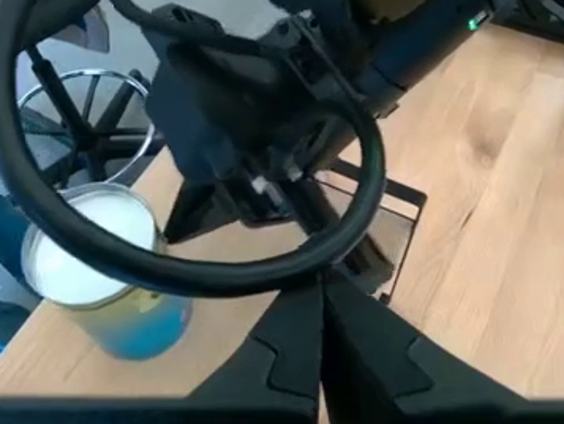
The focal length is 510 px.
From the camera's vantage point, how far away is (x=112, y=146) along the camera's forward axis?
4.793 feet

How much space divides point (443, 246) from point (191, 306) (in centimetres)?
27.9

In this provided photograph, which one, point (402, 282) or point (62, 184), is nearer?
point (402, 282)

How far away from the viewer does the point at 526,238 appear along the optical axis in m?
0.50

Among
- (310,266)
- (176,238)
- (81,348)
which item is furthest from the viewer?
(81,348)

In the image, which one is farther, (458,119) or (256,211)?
(458,119)

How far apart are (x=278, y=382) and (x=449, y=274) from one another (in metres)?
0.46

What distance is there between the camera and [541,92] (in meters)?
0.59

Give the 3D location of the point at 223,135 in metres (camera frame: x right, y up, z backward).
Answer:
(-0.021, 0.028, -0.185)

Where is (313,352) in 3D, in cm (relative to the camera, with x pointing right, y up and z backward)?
(0.4, -1.9, -7.0)

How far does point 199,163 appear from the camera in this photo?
0.20m

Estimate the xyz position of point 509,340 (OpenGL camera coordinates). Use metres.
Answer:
(0.200, -0.113, -0.454)

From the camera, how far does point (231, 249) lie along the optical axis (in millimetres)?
350

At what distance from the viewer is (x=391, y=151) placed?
22.20 inches

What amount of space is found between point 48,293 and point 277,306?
0.19 m

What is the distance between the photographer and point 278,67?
206 mm

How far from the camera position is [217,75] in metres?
0.19

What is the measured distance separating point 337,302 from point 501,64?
2.036 ft

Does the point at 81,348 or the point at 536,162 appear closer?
the point at 81,348

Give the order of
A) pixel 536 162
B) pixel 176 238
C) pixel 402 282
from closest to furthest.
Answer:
pixel 176 238, pixel 402 282, pixel 536 162

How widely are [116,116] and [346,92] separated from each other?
143.8 centimetres

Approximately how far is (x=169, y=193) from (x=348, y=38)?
0.21m

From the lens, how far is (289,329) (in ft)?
0.25
